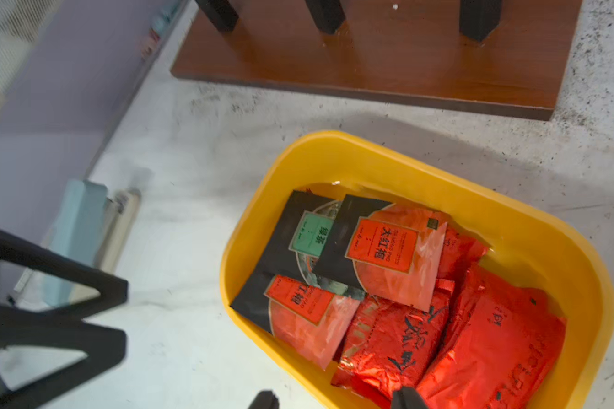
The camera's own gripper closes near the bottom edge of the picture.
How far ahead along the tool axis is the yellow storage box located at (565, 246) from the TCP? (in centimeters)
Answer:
9.7
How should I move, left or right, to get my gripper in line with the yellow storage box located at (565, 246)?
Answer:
right
